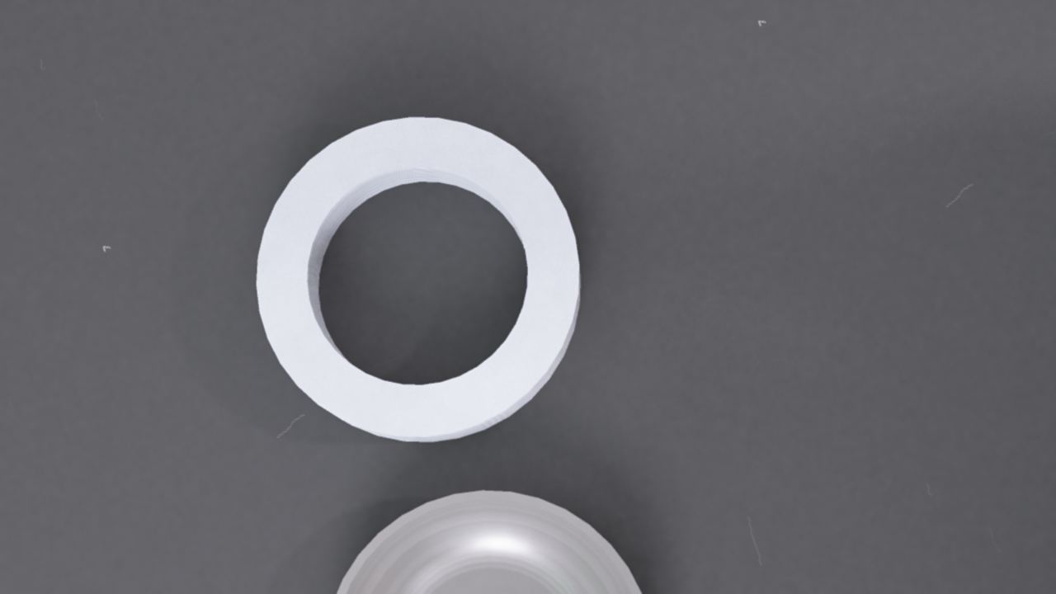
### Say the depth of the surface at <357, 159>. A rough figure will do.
25 in.

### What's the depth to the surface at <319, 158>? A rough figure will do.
25 in.

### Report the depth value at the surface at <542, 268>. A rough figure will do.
24 in.

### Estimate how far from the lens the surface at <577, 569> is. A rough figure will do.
24 in.

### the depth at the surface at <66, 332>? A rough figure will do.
25 in.

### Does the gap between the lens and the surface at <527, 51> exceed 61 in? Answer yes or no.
No.

